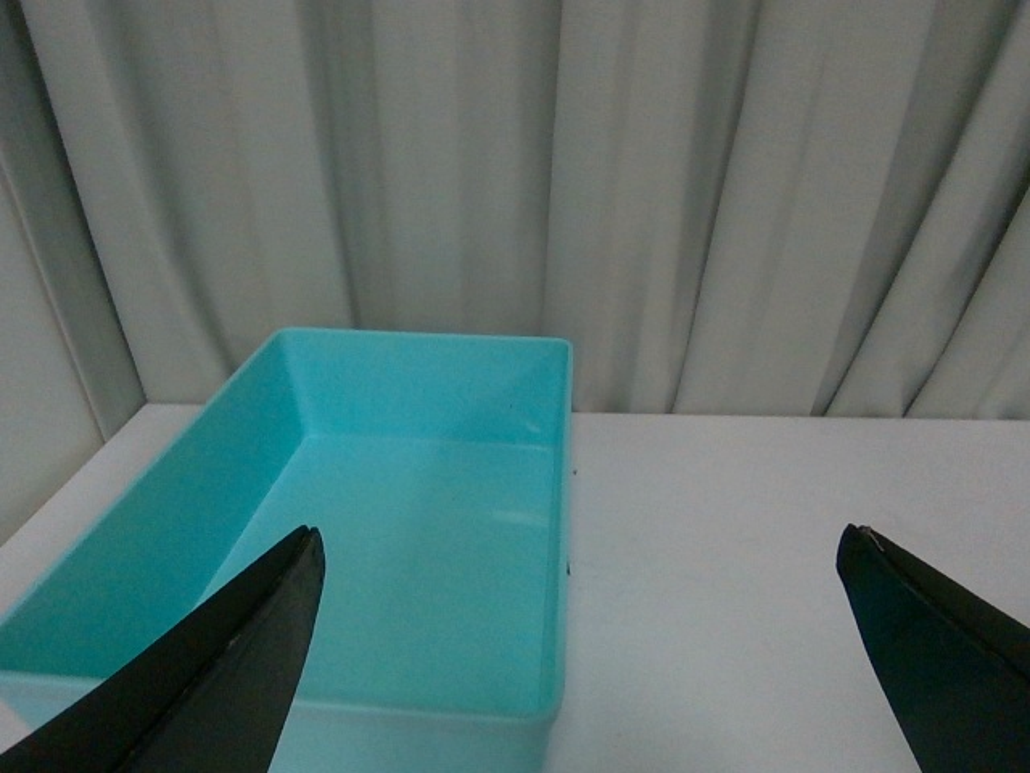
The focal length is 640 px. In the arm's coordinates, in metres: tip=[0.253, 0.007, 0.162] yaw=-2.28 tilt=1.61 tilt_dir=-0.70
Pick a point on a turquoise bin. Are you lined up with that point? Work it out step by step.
Turquoise bin: pixel (416, 446)
Where the gripper would land if lowered straight down: below the picture
Offset right in the picture ~ -0.085 m
Offset up in the picture ~ 0.367 m
Picture right, in the arm's axes = (cos(yaw), sin(yaw)) = (cos(-2.28), sin(-2.28)) = (-0.651, -0.759)
Picture up, in the arm's axes = (-sin(yaw), cos(yaw)) = (0.759, -0.651)
Move = offset right * picture right + offset up * picture up = -0.085 * (-0.651, -0.759) + 0.367 * (0.759, -0.651) = (0.334, -0.174) m
Goal = tip + move = (0.253, 0.007) + (0.334, -0.174) = (0.587, -0.167) m
Distance to move = sqrt(0.334**2 + (-0.174)**2) = 0.377 m
Lined up (within 0.02 m)? 0.377 >= 0.02, so no
